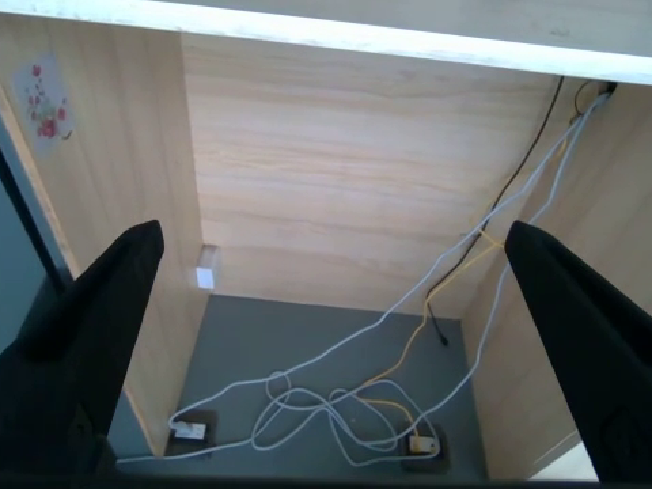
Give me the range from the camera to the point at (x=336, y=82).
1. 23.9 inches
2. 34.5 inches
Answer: 2. 34.5 inches
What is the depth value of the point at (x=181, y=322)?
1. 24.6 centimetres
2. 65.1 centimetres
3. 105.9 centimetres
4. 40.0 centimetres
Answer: 3. 105.9 centimetres
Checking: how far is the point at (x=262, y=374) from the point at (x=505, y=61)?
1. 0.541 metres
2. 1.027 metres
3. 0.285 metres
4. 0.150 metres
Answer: 2. 1.027 metres
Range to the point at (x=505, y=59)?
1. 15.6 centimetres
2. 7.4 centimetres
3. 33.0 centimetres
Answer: 3. 33.0 centimetres
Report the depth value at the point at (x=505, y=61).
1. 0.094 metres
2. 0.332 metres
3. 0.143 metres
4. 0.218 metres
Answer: 2. 0.332 metres
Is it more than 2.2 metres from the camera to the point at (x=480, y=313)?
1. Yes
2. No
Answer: 2. No
